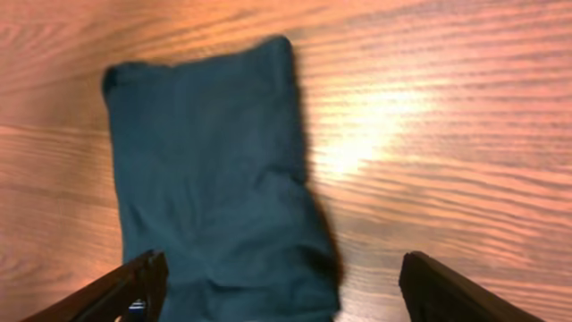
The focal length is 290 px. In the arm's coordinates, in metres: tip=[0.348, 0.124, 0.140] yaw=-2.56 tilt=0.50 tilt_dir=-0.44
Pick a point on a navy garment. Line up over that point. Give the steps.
Navy garment: at (217, 207)
Going straight down, the gripper lands at: (334, 200)
Error right in the image ≈ -0.088 m
Error up in the image ≈ -0.003 m
Image right, in the arm's axes = (cos(yaw), sin(yaw)) = (cos(-2.56), sin(-2.56)) = (-0.836, -0.549)
Image up, in the arm's axes = (-sin(yaw), cos(yaw)) = (0.549, -0.836)
Move = error right × image right + error up × image up = -0.088 × (-0.836, -0.549) + (-0.003) × (0.549, -0.836) = (0.072, 0.051) m
New position = tip + move = (0.348, 0.124) + (0.072, 0.051) = (0.420, 0.175) m
Length of the move = √(0.072² + 0.051²) = 0.088 m
Lined up already (within 0.02 m)? 0.088 ≥ 0.02, so no
